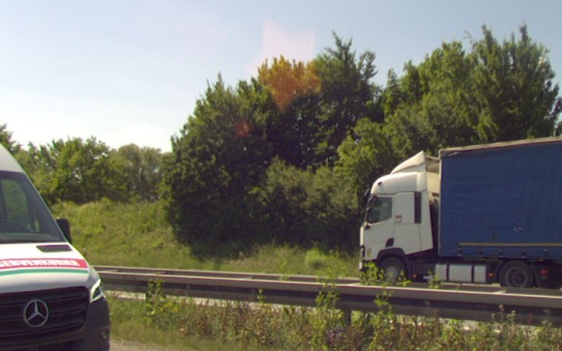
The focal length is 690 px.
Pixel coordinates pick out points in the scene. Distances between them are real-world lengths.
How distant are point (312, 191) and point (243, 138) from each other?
770cm

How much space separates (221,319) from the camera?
987 centimetres

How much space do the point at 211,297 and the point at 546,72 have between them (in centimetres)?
2687

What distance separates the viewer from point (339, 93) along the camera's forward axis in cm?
4582

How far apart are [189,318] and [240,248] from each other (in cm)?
3052

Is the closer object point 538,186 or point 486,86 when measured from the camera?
point 538,186

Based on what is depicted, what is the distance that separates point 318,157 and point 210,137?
7.01 metres

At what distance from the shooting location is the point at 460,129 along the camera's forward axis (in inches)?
1257

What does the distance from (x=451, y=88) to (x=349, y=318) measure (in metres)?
27.0

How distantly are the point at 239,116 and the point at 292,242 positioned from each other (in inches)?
374

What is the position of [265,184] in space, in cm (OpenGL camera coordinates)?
(-88, -51, -4065)

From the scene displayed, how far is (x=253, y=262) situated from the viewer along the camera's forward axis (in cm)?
3758

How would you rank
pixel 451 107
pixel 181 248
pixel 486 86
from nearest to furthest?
1. pixel 486 86
2. pixel 451 107
3. pixel 181 248

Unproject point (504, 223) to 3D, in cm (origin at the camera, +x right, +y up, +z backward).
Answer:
(667, -141, -2060)

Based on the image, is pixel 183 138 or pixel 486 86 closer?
pixel 486 86

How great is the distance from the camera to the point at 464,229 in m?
19.2

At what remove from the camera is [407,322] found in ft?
27.0

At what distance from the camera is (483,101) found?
104 feet

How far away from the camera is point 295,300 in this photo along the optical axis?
8.73m

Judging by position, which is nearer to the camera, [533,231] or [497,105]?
[533,231]

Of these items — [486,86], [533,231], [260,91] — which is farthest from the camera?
[260,91]

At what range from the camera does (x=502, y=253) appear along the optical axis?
60.2 feet

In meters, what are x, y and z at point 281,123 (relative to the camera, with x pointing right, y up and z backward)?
(0.04, 3.56, -49.88)
